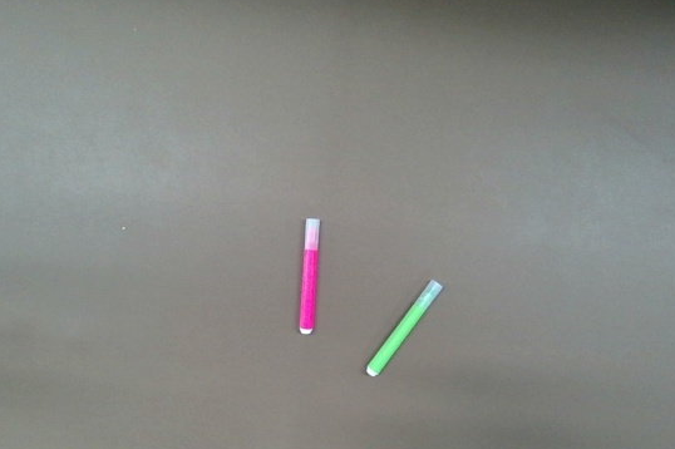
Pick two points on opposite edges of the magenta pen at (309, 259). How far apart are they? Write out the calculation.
Physical span ≈ 13.4 cm
Opposite edges: (306, 334), (312, 219)
Apparent span = √((312 - 306)² + (334 - 219)²) = 115 px
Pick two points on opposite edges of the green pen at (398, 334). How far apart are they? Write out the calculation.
Physical span ≈ 13.5 cm
Opposite edges: (368, 375), (438, 282)
Apparent span = √((438 - 368)² + (375 - 282)²) = 116 px
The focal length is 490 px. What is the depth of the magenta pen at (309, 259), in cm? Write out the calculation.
Distance = focal length · physical span / apparent span = 490 · 13.4 / 115 = 57.1 cm
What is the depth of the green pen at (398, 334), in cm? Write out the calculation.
Distance = focal length · physical span / apparent span = 490 · 13.5 / 116 = 57.0 cm
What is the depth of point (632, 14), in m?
0.53
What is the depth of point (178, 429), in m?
0.59
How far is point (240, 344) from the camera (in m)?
0.58
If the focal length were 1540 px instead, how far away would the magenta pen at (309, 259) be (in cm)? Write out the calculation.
Distance = focal length · physical span / apparent span = 1540 · 13.4 / 115 = 179.4 cm
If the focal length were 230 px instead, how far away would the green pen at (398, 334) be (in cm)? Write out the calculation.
Distance = focal length · physical span / apparent span = 230 · 13.5 / 116 = 26.8 cm
